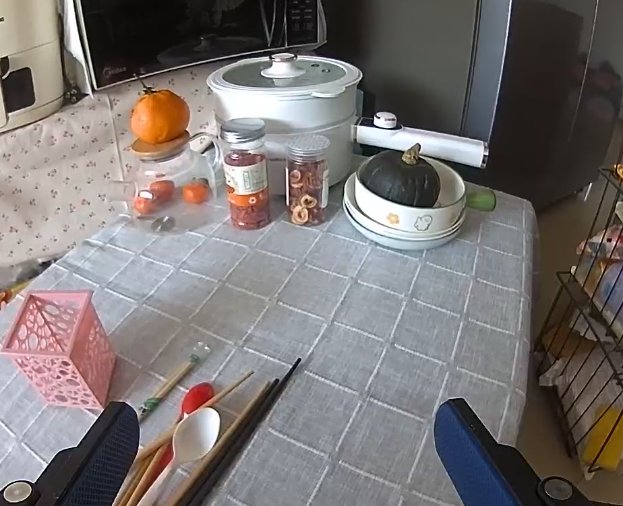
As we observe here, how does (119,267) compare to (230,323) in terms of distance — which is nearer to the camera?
(230,323)

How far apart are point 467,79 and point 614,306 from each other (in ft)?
1.604

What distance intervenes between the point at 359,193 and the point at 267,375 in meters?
0.266

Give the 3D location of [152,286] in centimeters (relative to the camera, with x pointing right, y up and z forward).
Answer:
(-19.7, -3.9, 49.0)

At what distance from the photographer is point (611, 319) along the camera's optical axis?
0.459m

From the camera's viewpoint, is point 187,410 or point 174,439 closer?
point 174,439

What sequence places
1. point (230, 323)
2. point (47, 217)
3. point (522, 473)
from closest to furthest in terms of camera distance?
point (522, 473) → point (230, 323) → point (47, 217)

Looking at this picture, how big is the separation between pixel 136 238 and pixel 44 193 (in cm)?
28.8

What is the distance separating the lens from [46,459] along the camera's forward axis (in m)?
0.301

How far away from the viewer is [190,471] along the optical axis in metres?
0.312

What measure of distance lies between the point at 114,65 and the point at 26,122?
19.6 cm

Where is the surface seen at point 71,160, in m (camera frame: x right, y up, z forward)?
(-0.445, 0.185, 0.673)

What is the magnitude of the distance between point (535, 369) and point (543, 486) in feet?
2.288

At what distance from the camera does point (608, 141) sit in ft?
3.767

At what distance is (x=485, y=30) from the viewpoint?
2.074 feet

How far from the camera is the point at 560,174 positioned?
40.13 inches

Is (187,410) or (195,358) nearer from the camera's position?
(187,410)

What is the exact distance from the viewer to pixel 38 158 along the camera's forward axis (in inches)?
24.62

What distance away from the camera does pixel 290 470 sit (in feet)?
1.039

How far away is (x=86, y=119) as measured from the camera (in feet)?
2.118

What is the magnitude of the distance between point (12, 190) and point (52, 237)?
0.126 metres

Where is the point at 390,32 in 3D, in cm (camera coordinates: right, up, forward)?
(17.6, 48.7, 81.3)

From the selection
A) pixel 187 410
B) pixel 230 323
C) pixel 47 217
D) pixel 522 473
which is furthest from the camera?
pixel 47 217
